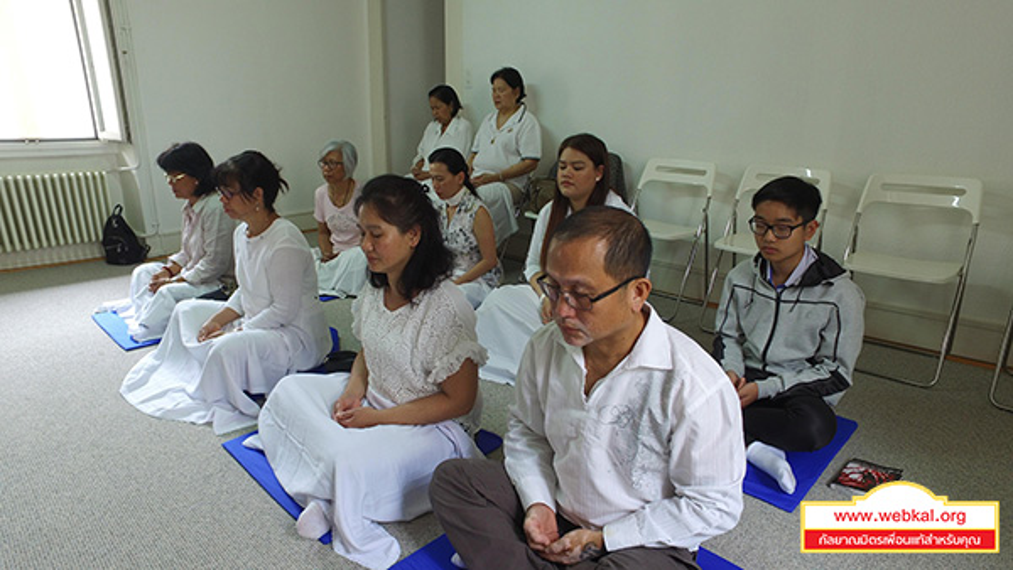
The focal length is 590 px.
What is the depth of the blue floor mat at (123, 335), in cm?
298.4
